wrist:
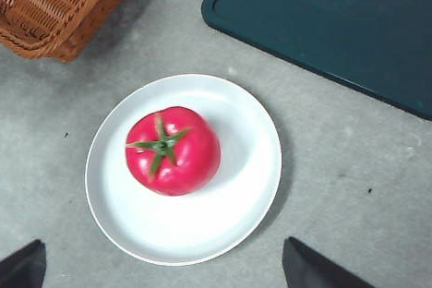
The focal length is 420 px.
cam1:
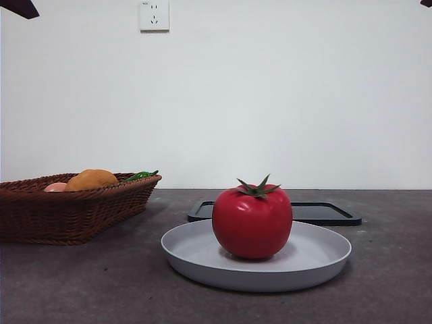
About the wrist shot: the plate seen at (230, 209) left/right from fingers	right: 5.8 cm
